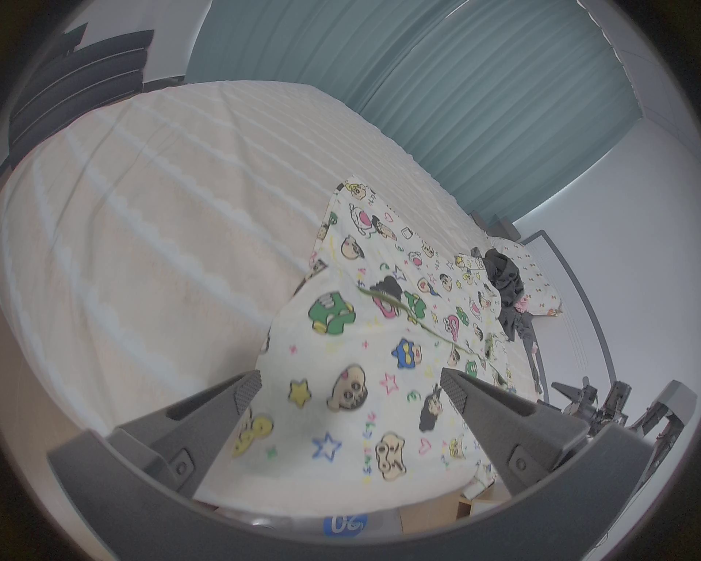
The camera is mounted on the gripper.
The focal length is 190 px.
> Determine the additional camera distance of the spot at pixel x=326, y=119 over the spot at pixel x=380, y=317.
around 320mm
> How far is the spot at pixel x=332, y=142 from me, looking through this camera?
around 434mm
> Is the camera closer to the spot at pixel x=263, y=124 than to the spot at pixel x=413, y=136?
yes
> Find the difference in distance from the camera, the spot at pixel x=512, y=327 versus the spot at pixel x=322, y=136.
around 92mm
> how far is the spot at pixel x=380, y=317 from the spot at pixel x=332, y=142 in real life
around 471mm
